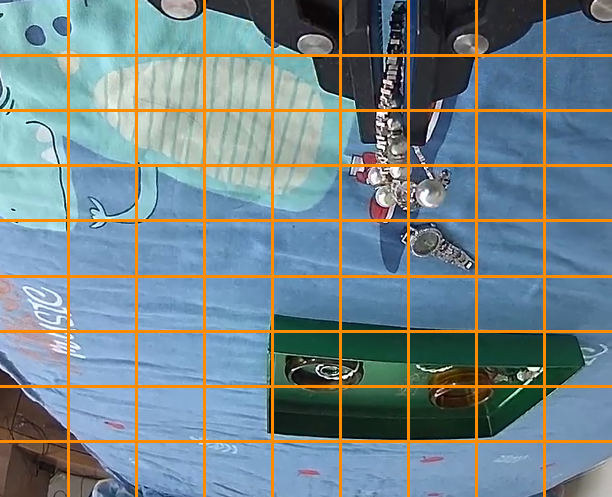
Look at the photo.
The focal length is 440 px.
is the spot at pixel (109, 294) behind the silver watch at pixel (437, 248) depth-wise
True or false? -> true
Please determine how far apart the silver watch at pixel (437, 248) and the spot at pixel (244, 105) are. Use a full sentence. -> The distance separating the silver watch at pixel (437, 248) and the spot at pixel (244, 105) is roughly 15.8 cm.
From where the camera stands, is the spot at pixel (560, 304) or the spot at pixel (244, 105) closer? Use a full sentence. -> Measured from the camera, the closer of the spot at pixel (560, 304) and the spot at pixel (244, 105) is the spot at pixel (244, 105).
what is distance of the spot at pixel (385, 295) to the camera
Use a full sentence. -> From the lens, the spot at pixel (385, 295) is about 33.2 cm away.
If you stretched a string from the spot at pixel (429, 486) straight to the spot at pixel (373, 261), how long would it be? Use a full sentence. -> Measured point to point, the spot at pixel (429, 486) and the spot at pixel (373, 261) are 86.0 cm apart.
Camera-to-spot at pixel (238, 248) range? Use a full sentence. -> The depth of the spot at pixel (238, 248) is 30.6 cm.
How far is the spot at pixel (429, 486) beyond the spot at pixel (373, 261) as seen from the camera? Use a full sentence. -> Relative to the spot at pixel (373, 261), the spot at pixel (429, 486) is further back by 60.9 cm.
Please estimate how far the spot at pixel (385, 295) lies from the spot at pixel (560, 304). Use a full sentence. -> The 3D distance between the spot at pixel (385, 295) and the spot at pixel (560, 304) comes to 16.3 cm.
